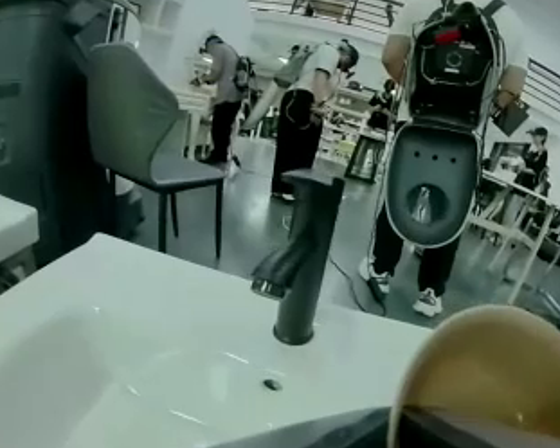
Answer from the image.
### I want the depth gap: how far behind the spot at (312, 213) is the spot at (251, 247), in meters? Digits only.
1.315

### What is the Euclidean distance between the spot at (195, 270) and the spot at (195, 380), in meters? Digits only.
0.166

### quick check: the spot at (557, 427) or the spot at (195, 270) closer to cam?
spot at (557, 427)

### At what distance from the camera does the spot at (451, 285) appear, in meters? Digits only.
1.422

